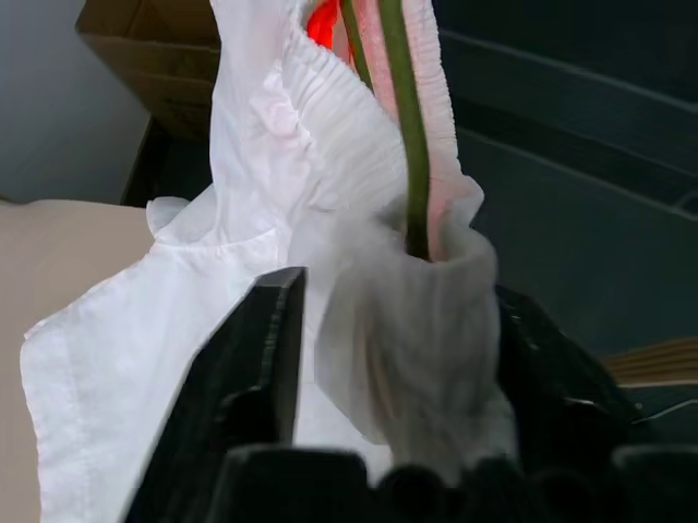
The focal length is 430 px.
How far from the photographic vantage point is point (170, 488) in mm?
60

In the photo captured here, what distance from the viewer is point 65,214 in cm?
31.8

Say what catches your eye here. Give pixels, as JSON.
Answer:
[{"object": "wire hanger", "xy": [407, 131]}]

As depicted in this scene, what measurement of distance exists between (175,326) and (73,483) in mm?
103

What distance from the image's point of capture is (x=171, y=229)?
0.936 feet

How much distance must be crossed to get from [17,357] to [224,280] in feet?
0.517

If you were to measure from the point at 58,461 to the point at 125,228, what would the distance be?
151 millimetres

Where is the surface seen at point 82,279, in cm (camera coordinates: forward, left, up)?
(29.1, 17.8, -1.3)

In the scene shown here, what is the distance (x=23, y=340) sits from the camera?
0.923ft

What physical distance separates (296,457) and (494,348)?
0.036 meters

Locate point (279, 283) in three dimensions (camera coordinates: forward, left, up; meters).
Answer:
(0.082, 0.012, -0.005)

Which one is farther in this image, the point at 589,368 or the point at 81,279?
the point at 81,279

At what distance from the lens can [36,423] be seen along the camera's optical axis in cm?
26.0

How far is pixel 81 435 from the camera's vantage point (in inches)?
9.99

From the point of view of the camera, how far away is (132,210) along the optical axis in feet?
1.013

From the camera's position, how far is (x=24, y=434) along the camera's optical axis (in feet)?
0.850

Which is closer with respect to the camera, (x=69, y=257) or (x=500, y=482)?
(x=500, y=482)

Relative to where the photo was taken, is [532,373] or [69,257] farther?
[69,257]
